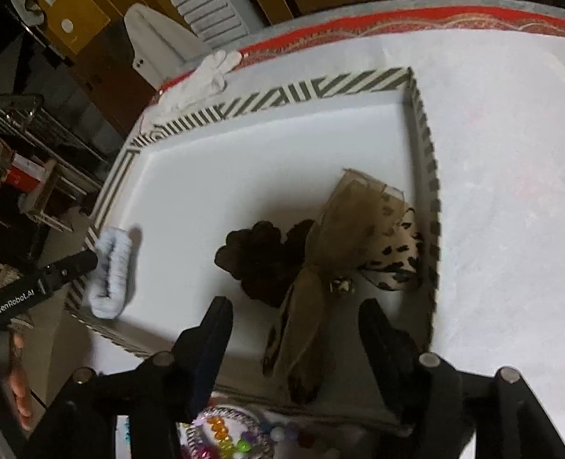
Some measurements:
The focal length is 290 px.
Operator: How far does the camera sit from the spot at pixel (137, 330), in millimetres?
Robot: 222 millimetres
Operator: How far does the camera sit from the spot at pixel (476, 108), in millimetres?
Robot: 178 millimetres
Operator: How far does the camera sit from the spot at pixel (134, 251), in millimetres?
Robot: 272 millimetres
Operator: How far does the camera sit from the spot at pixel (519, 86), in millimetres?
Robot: 166 millimetres
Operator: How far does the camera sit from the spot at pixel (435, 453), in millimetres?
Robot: 40 millimetres
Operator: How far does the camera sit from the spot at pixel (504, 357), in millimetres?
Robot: 110 millimetres
